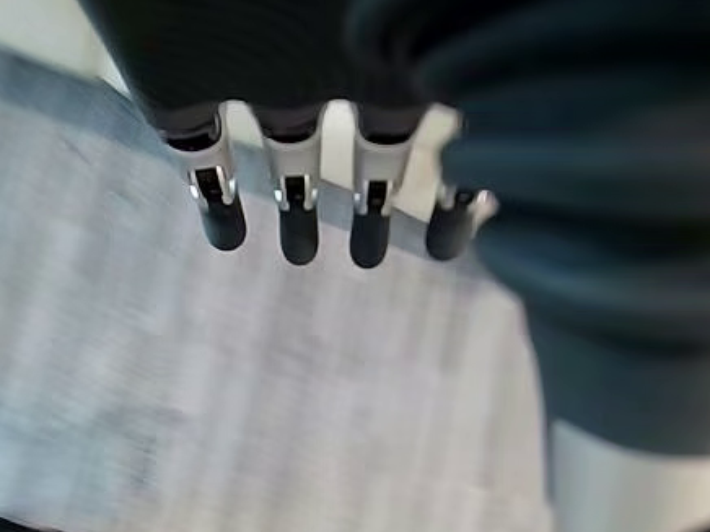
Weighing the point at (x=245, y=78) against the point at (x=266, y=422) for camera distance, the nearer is the point at (x=245, y=78).
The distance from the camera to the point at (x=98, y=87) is 24.7 inches.
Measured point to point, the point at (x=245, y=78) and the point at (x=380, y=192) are 3.2 inches apart.
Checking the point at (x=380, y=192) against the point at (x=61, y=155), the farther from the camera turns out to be the point at (x=61, y=155).
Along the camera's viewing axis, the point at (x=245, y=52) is 3.4 inches out.
